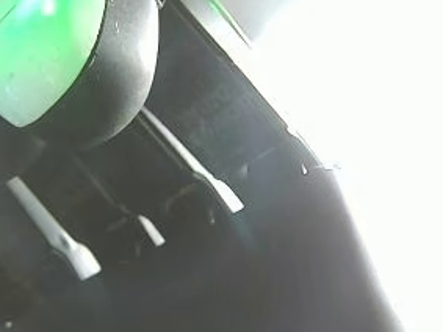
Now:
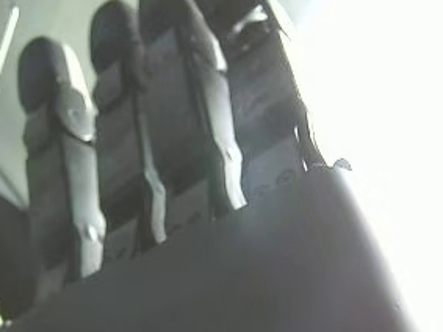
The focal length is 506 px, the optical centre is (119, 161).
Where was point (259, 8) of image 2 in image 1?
moved
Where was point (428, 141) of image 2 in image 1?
out of view
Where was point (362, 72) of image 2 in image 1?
out of view
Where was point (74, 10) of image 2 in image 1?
out of view
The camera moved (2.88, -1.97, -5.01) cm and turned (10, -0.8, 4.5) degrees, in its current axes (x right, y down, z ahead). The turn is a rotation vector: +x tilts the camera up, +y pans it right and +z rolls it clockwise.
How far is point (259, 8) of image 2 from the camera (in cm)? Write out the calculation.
In image 1: it moved, so can't triangulate
Depth ~ 9.9 cm
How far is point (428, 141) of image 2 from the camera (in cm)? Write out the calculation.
In image 1: out of view, so can't triangulate
Depth ~ 36.5 cm
